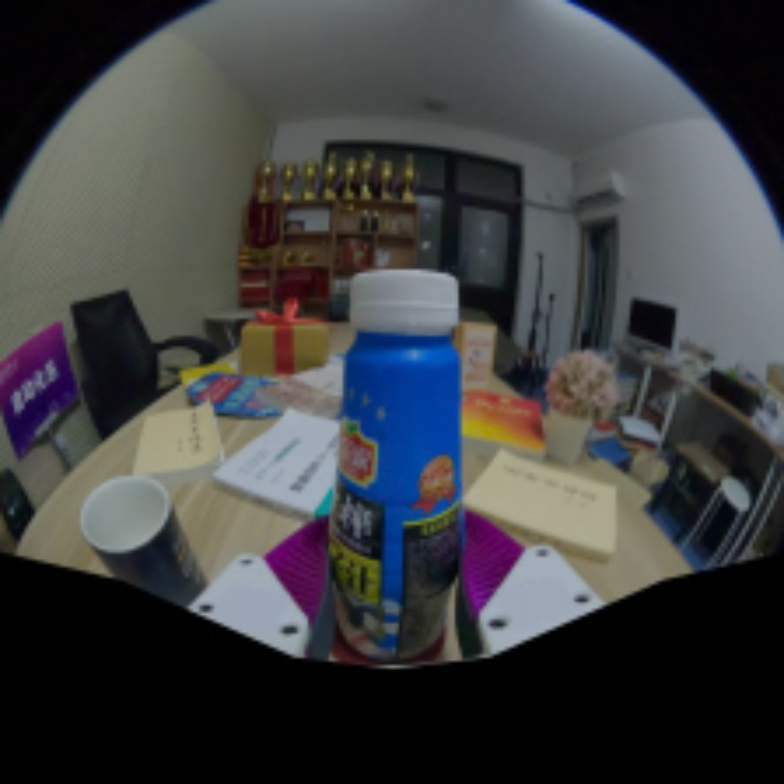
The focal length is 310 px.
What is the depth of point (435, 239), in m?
3.039
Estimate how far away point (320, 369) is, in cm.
67.1
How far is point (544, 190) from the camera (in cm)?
276.6
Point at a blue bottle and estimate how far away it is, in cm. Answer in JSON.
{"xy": [397, 456], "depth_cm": 8.8}
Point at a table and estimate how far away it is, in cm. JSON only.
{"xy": [498, 547], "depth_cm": 9.8}
